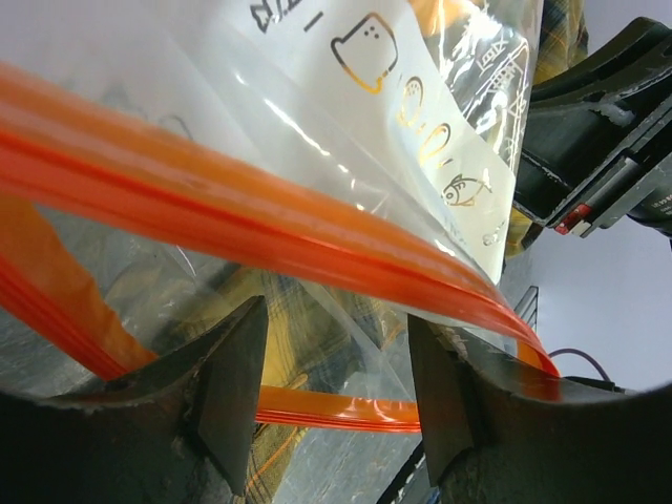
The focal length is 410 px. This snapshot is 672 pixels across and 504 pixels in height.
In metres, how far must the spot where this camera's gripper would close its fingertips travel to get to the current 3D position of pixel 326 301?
0.082

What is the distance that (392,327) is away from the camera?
283mm

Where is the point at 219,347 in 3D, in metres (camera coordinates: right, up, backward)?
(-0.029, -0.023, -0.098)

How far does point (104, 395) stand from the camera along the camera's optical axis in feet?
0.222

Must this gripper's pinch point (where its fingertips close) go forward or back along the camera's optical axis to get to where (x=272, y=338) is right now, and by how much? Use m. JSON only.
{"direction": "forward", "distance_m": 0.053}

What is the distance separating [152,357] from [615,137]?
22.4cm

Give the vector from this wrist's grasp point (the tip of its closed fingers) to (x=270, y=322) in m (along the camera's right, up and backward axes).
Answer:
(-0.033, -0.016, -0.051)

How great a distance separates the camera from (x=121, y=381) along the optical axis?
78mm

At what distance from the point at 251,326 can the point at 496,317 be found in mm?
69

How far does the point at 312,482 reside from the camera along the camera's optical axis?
25.0cm

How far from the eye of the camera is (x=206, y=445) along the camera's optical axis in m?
0.081

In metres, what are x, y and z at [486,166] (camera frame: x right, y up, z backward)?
(0.059, 0.035, -0.168)

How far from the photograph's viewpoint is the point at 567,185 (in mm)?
211

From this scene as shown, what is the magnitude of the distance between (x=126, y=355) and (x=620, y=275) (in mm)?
759

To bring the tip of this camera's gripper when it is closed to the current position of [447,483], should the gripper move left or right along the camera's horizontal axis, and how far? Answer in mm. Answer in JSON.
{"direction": "right", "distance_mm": 27}

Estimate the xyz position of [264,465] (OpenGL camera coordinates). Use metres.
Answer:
(-0.037, -0.101, -0.191)

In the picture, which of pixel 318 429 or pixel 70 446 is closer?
pixel 70 446

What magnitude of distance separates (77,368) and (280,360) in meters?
0.094

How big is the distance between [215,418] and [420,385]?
6.4 cm

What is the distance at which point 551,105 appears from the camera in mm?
195

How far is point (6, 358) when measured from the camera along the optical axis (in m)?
0.120

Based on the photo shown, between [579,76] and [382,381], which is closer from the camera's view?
[579,76]

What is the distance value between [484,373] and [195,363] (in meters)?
0.060

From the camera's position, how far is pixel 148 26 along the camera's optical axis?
0.363 feet

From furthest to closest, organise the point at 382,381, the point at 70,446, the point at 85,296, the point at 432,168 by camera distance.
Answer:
the point at 382,381, the point at 432,168, the point at 85,296, the point at 70,446

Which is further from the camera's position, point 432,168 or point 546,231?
point 546,231

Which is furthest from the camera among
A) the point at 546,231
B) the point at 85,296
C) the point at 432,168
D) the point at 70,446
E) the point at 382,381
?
the point at 546,231
